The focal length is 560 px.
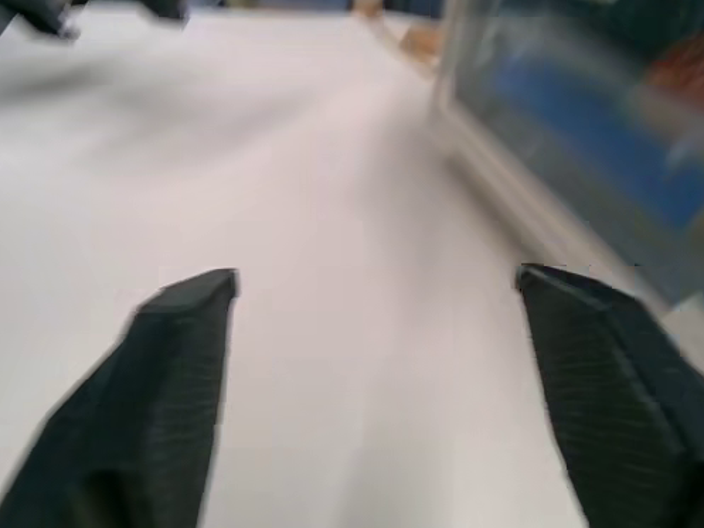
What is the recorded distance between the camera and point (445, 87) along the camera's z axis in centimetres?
36.1

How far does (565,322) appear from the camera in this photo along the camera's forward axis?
8.1 cm

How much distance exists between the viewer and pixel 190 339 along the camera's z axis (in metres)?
0.07

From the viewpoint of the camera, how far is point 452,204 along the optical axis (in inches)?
13.43

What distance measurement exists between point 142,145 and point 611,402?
0.34 m

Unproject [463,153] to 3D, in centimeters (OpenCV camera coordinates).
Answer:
(6.9, -6.9, 34.3)

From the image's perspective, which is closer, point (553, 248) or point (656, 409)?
point (656, 409)

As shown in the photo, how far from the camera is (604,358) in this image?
69 millimetres

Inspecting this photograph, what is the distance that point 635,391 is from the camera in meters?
0.06

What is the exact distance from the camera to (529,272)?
98 mm

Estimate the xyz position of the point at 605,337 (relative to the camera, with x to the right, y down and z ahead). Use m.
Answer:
(0.032, 0.009, 0.070)

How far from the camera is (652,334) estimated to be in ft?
0.23

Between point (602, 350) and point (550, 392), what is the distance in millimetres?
19

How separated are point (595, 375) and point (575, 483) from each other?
0.057 ft

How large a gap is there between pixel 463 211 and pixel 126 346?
0.938 feet

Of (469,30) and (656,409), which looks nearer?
(656,409)

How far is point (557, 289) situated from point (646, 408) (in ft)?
0.09

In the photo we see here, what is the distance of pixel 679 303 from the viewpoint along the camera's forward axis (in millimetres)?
204

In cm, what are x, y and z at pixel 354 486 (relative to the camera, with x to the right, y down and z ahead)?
(0.1, 6.9, 17.7)
